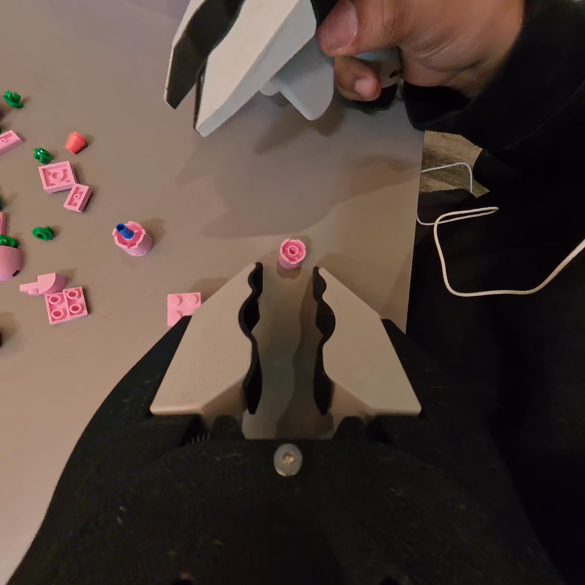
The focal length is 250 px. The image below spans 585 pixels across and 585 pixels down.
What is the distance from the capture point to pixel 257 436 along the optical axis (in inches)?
5.21

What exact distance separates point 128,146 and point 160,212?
0.053 metres

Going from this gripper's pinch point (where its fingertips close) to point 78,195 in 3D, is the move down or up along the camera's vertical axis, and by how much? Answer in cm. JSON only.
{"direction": "up", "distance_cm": 4.2}

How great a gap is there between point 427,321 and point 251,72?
0.167 meters

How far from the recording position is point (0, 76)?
0.158m

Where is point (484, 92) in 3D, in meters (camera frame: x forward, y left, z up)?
(0.157, -0.123, 0.128)

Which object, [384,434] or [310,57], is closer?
[384,434]

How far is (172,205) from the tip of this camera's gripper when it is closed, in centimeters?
8.6

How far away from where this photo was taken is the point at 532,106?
0.158 m

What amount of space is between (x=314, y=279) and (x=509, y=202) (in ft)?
0.600

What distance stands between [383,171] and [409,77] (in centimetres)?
6.0

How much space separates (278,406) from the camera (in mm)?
138

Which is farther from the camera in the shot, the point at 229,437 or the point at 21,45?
the point at 21,45

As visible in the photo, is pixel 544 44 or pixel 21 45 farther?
pixel 21 45

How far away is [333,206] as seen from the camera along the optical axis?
17.4 centimetres

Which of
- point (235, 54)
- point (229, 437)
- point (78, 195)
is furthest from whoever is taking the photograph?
point (78, 195)

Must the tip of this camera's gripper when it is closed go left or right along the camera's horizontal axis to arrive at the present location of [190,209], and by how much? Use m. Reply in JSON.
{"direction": "left", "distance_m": 0.065}

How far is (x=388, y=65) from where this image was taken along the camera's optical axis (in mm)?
161

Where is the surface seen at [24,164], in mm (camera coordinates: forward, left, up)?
(147, 161, 77)

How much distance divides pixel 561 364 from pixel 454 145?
4.704 feet

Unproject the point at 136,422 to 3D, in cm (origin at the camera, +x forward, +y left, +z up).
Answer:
(6.0, 3.8, -3.2)

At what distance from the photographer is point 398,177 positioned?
0.618 ft

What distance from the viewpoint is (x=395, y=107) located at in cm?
20.5

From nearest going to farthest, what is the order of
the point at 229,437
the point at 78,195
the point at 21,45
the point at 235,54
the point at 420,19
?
the point at 229,437 < the point at 235,54 < the point at 420,19 < the point at 78,195 < the point at 21,45

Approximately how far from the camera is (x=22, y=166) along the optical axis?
0.147 metres

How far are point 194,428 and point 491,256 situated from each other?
0.204 m

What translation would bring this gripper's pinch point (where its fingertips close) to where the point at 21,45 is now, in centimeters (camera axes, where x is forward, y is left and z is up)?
(1.3, 18.2, 15.2)
